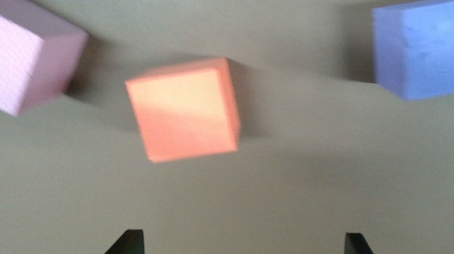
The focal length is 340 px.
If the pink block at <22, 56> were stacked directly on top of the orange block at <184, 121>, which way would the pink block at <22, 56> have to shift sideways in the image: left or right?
Right
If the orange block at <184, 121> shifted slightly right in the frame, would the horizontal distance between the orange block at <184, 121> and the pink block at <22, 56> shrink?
No
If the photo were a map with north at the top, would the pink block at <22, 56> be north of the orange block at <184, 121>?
Yes
